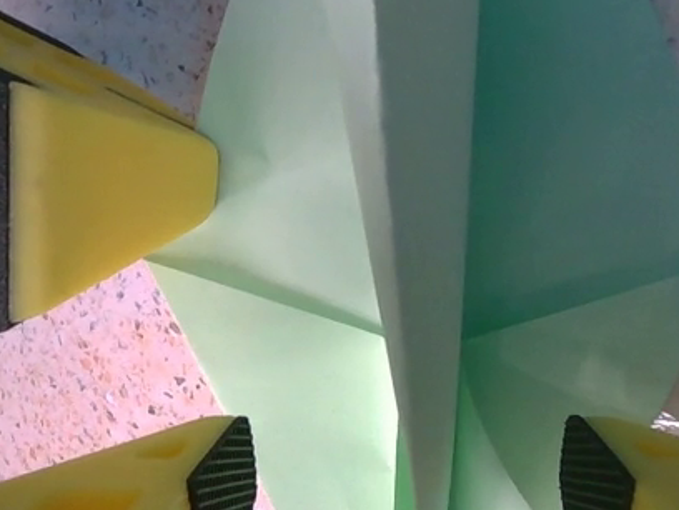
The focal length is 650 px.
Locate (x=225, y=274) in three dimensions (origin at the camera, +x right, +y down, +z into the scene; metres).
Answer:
(-0.024, 0.004, 0.142)

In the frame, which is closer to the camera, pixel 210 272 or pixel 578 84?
pixel 578 84

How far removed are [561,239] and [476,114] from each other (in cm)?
2.5

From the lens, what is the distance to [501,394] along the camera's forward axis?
116 millimetres

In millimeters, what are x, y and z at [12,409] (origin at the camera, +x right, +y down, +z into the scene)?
(-113, 53, 241)

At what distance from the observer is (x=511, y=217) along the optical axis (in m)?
0.107

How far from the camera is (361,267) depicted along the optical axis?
124 mm

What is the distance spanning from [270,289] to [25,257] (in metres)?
0.051

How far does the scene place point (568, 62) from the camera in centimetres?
9.7

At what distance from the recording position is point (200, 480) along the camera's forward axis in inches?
2.98

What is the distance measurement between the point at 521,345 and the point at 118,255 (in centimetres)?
6.9

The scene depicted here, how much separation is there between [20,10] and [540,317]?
0.549 ft

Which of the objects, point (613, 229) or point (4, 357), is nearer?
point (613, 229)

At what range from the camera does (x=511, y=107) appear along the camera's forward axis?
103mm

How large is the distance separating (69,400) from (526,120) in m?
0.175

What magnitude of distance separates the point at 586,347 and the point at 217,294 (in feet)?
0.260

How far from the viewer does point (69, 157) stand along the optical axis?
0.313 feet

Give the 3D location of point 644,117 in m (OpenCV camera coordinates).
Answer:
(0.046, -0.021, 0.093)

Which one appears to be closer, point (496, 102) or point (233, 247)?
point (496, 102)

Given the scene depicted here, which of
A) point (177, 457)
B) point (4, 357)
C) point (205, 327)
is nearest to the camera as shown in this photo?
point (177, 457)

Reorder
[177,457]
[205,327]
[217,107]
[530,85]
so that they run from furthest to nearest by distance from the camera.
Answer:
1. [205,327]
2. [217,107]
3. [530,85]
4. [177,457]

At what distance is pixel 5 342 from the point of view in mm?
234

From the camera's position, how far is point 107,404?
0.202 meters
